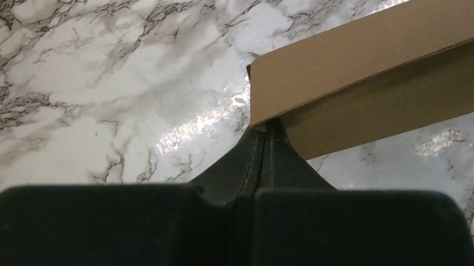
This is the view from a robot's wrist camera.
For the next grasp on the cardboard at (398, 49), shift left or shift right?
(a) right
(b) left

(a)

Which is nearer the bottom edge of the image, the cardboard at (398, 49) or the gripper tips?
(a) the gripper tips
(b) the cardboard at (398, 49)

(a)

